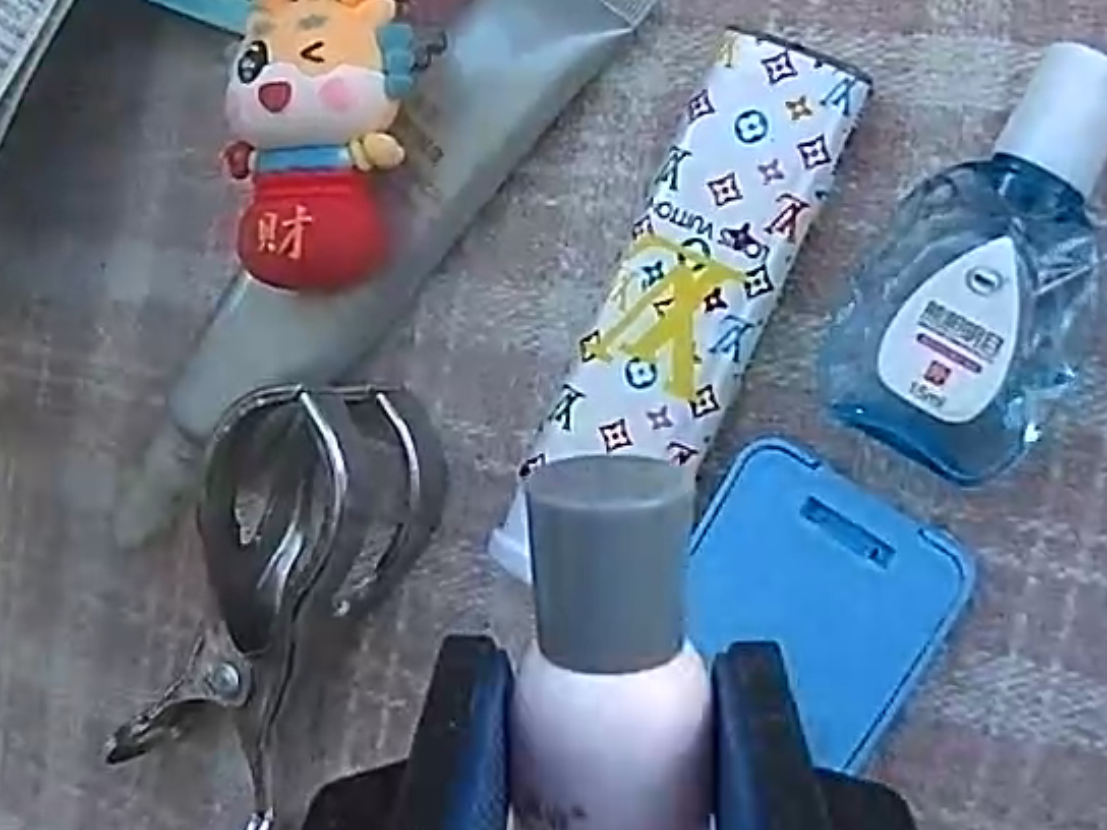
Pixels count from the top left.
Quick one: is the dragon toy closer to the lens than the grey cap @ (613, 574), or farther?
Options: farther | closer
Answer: farther
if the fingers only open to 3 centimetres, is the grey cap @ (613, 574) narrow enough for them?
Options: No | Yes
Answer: Yes
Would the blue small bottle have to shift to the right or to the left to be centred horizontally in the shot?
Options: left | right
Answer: left
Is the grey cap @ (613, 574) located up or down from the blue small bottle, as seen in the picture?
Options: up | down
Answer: down
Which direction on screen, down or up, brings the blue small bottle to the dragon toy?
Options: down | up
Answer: up
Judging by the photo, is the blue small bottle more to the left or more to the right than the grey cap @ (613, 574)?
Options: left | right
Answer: right
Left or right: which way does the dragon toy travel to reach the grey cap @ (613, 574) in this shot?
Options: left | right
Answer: right
